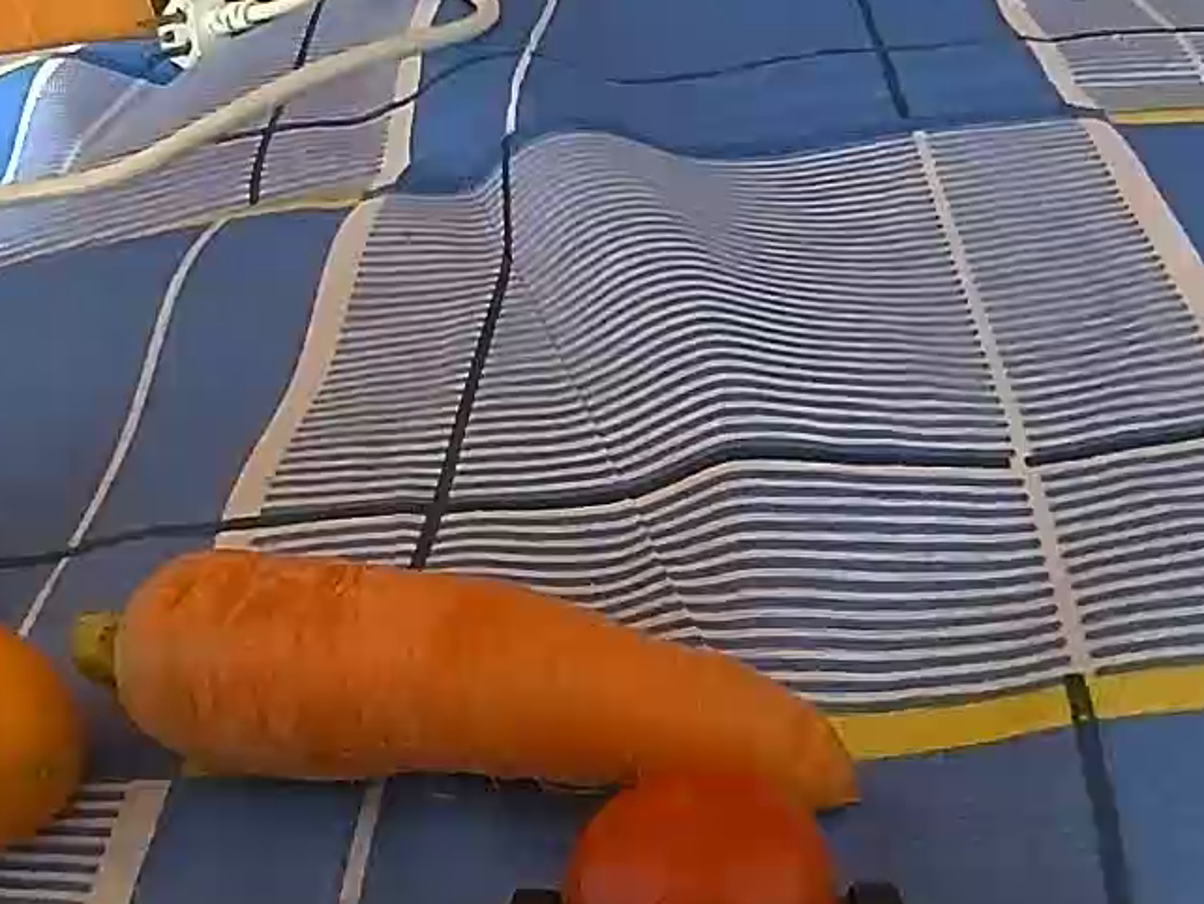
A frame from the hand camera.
Question: Suppose the robot is aiming for the carrot but is positioned above the small red tomato at <700, 893> by mistake. To fix this, should it move left or right?
Answer: Left

Question: Which way would a fan aimed from the carrot at the small red tomato at <700, 893> push the air, right or left as seen by the camera?
Answer: Right

Question: If a loop walks image rows from top to bottom, which of the small red tomato at <700, 893> or the carrot does it hit last?
Answer: The small red tomato

